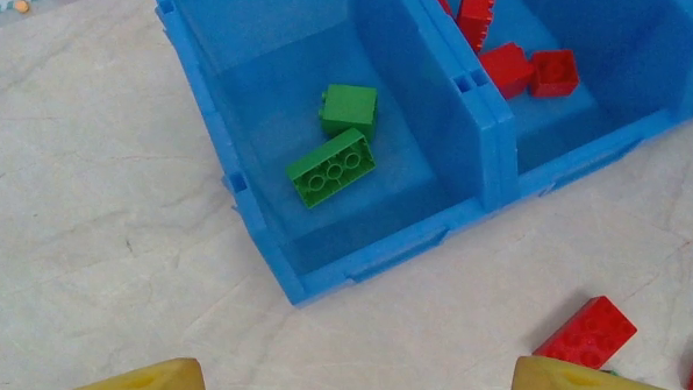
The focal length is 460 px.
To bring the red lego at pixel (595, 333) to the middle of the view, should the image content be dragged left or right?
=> left
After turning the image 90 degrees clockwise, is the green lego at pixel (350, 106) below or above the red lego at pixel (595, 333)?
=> above
